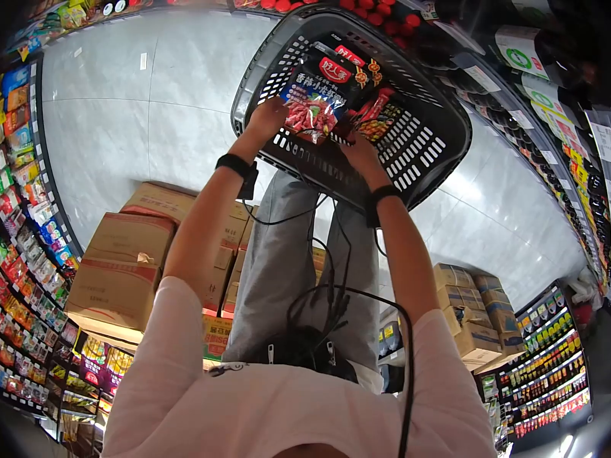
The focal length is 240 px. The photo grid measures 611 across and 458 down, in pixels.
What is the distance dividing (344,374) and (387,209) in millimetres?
276

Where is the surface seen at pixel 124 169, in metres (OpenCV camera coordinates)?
(-0.989, -0.330, 0.971)

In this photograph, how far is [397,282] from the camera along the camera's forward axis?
30.9 cm

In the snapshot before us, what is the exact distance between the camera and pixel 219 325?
2.365 ft

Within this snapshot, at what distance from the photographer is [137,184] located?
3.425ft

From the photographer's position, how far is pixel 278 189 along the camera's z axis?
2.397 ft

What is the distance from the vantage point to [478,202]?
1.04 metres

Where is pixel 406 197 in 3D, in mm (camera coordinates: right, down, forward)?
(275, -86, 596)

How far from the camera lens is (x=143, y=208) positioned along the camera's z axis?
3.092 feet

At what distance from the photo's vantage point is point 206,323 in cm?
72.0

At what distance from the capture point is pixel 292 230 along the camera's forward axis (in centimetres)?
59.7

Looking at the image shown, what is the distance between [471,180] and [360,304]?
0.99 meters

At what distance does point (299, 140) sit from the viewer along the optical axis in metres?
0.62

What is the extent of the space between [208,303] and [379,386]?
1.988 feet

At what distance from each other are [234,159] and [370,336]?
0.43 m

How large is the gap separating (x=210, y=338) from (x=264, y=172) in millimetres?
745

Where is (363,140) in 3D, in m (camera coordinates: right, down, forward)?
(0.118, -0.180, 0.446)

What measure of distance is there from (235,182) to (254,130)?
88 mm
